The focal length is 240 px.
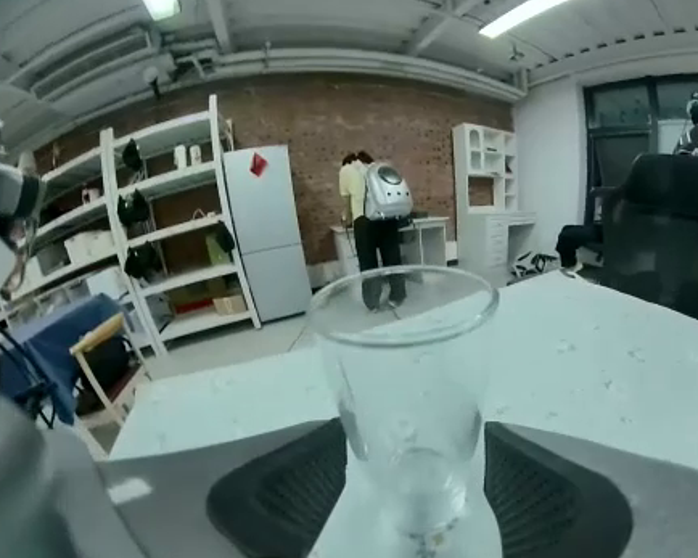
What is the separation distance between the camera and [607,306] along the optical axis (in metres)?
0.223

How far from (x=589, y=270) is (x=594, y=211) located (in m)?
0.984

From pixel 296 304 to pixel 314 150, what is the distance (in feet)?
5.301

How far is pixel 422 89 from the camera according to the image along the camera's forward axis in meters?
2.564

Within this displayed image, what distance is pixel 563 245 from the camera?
6.891ft

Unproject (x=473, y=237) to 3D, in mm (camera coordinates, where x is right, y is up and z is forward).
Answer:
(1505, 550, 2719)

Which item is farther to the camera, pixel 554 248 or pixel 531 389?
pixel 554 248

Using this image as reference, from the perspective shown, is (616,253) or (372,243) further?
(372,243)

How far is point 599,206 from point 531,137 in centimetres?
136.2

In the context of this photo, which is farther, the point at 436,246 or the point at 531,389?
the point at 436,246

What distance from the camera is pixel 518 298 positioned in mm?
304

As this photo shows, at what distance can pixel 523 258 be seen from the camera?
7.806ft

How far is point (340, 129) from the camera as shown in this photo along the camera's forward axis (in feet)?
8.297

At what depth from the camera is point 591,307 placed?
23.1 cm

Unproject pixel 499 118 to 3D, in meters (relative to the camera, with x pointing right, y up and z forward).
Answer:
(2.033, 2.453, 2.803)

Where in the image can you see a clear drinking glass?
(406, 391)

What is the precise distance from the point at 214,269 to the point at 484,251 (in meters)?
2.799

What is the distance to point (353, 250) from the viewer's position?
2408 mm
